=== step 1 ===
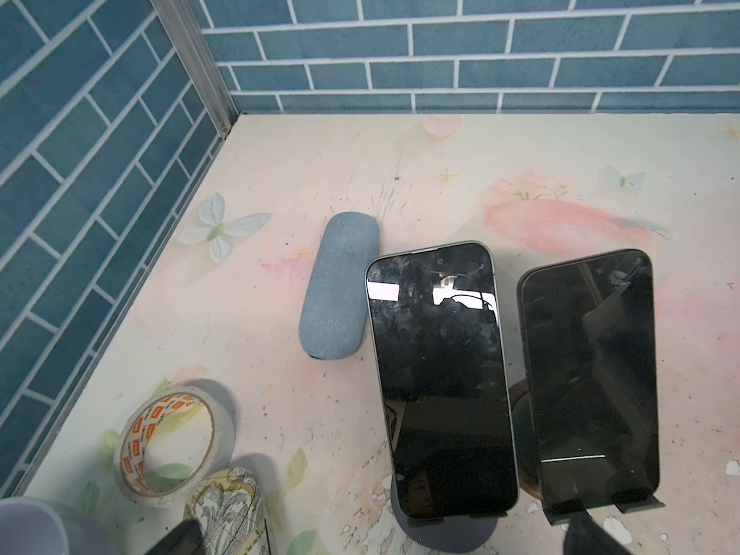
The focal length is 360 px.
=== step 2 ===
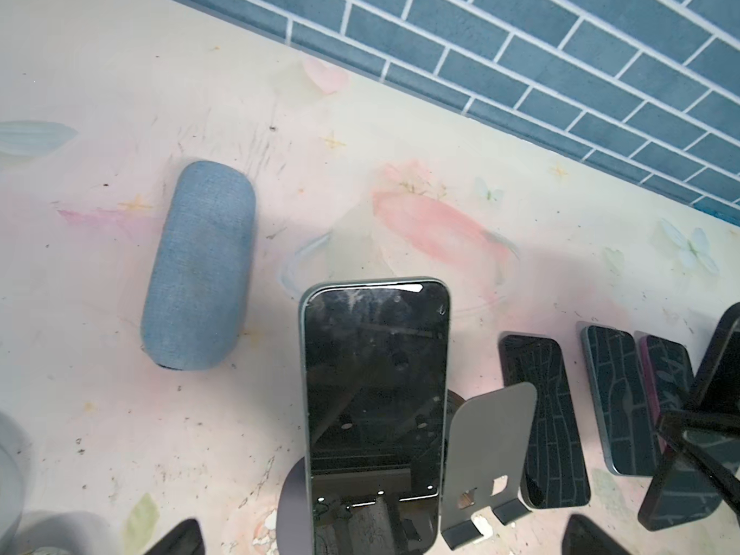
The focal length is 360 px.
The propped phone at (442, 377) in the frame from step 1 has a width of 0.069 m.
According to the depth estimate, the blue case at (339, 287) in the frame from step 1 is 0.349 m from the camera.
